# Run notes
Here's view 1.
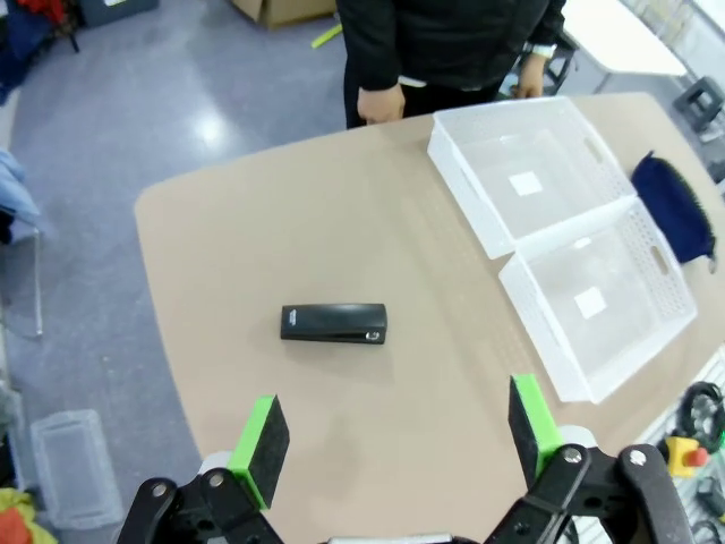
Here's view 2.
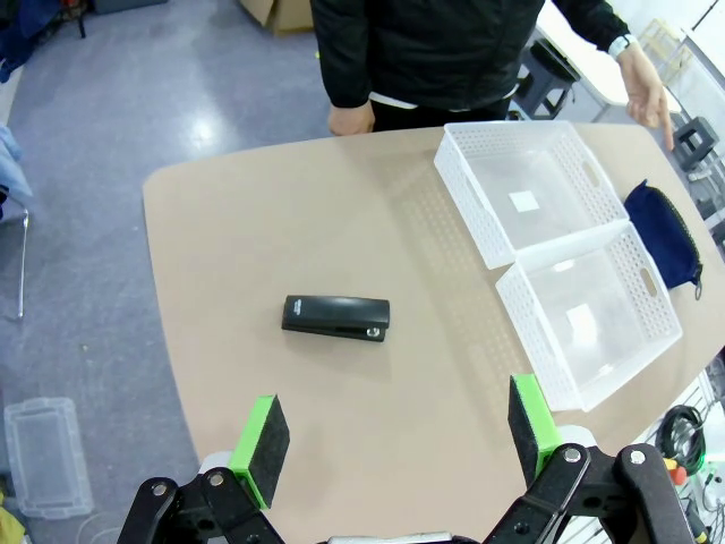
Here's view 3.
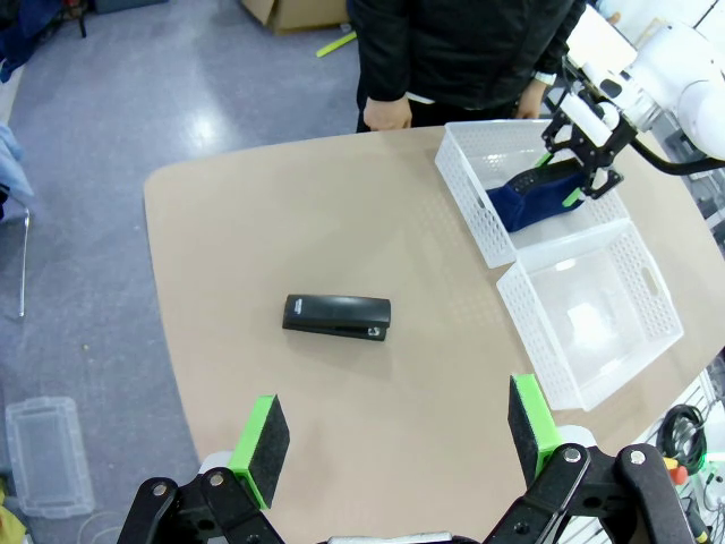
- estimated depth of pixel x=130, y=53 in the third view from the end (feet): 6
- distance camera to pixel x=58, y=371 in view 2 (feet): 4
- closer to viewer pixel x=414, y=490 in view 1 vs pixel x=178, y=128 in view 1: pixel x=414, y=490 in view 1
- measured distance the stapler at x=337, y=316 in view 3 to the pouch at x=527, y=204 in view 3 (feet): 1
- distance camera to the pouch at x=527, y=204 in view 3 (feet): 2
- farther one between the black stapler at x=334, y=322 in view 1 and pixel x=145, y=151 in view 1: pixel x=145, y=151 in view 1
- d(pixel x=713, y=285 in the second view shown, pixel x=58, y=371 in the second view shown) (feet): 6
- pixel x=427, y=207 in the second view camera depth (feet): 2
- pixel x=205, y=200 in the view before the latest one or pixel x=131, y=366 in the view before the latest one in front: pixel x=205, y=200 in the view before the latest one
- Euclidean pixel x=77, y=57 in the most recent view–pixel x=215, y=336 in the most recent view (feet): 8
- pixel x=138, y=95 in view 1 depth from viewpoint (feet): 5
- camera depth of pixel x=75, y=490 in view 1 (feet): 3
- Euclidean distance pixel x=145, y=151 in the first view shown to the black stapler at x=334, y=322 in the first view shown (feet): 5
